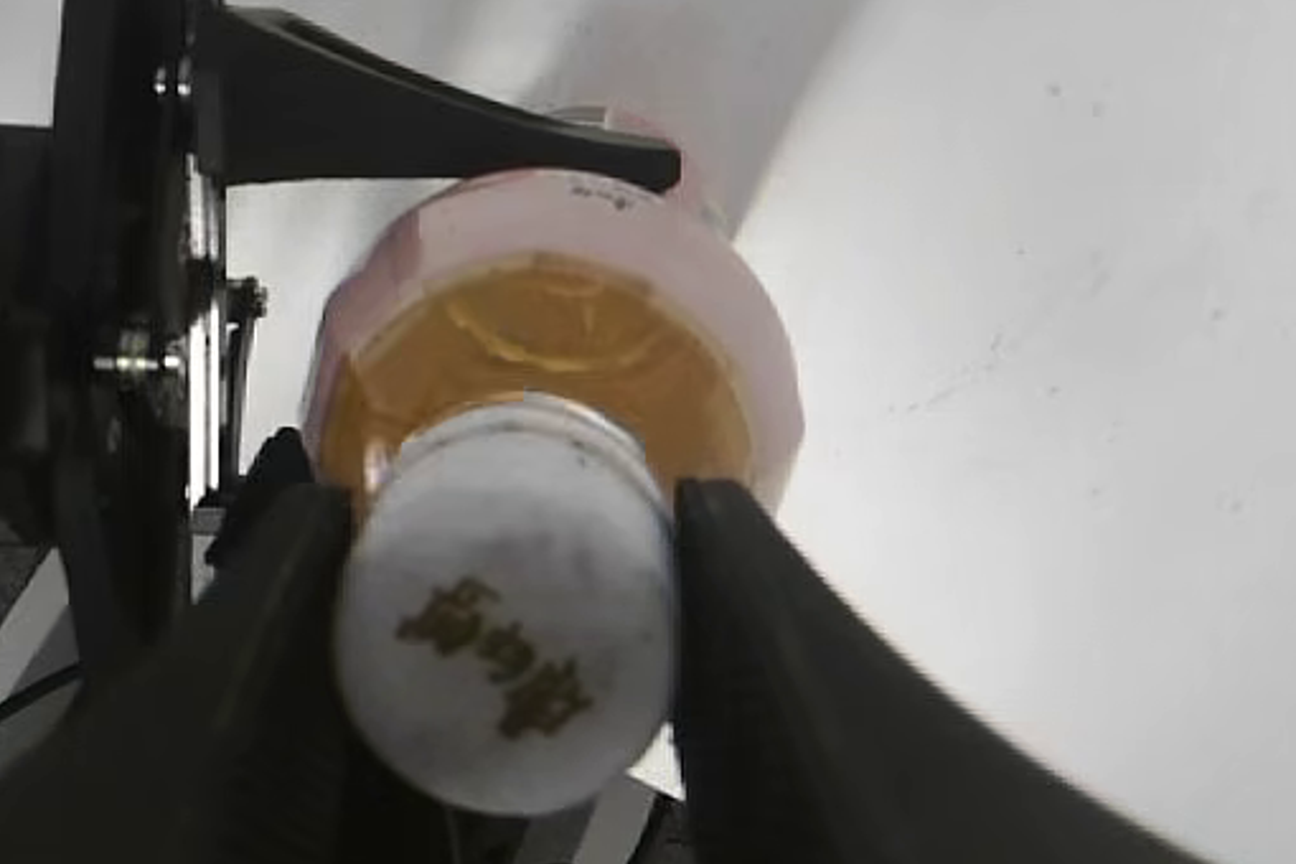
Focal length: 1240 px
- required jaw opening for the cap: 2.8 centimetres
